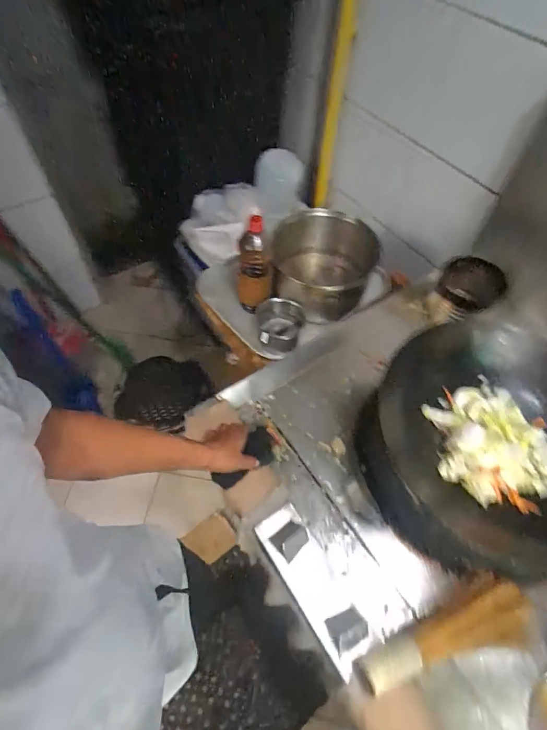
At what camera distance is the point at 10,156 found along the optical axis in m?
1.326

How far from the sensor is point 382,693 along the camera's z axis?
22.14 inches

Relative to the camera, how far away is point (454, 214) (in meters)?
1.625

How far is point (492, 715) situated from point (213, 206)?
1.351m

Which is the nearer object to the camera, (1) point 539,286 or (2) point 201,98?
(2) point 201,98

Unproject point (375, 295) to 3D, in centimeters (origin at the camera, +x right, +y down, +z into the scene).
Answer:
(26.6, -18.1, 103.6)

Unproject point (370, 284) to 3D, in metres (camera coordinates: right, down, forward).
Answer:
(0.246, -0.205, 1.006)

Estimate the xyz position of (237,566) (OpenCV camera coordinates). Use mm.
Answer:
(-117, 648, 1271)

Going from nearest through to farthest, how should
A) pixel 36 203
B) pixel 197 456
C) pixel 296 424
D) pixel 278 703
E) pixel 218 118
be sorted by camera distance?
pixel 197 456, pixel 296 424, pixel 218 118, pixel 278 703, pixel 36 203

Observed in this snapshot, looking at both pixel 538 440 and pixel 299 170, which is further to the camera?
pixel 299 170

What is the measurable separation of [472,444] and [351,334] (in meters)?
0.367

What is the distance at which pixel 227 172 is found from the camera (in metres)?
1.201

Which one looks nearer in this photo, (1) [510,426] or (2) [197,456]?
(2) [197,456]

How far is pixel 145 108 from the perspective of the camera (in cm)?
103.2

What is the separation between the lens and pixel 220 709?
1.088 metres

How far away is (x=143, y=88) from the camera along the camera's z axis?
946 mm

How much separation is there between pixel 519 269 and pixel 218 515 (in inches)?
48.85

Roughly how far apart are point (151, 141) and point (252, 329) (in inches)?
25.27

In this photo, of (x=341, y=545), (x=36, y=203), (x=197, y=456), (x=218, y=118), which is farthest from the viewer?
(x=36, y=203)

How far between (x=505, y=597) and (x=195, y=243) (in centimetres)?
125.1

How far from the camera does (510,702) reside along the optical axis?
0.605 meters

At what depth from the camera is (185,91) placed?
0.857 metres

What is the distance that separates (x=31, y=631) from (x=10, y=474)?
96 millimetres
